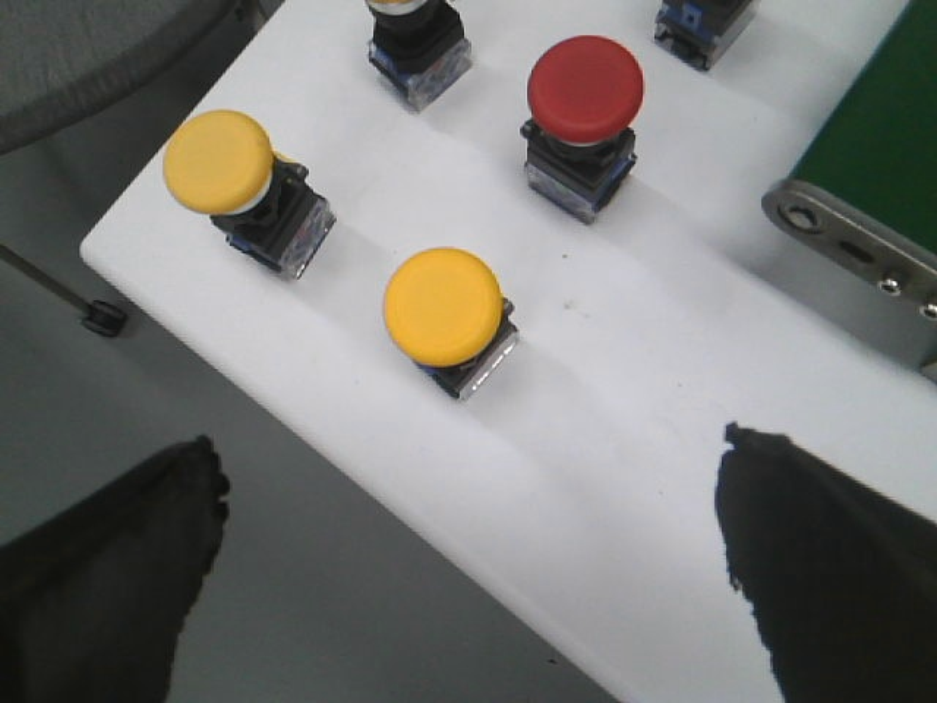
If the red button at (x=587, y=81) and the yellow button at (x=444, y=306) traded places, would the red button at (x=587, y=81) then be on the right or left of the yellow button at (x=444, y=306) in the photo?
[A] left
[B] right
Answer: A
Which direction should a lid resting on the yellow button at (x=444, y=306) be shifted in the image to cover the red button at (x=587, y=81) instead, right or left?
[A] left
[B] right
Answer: B
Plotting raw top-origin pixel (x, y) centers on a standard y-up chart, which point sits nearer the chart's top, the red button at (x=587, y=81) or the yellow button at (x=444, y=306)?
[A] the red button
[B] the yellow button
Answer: B
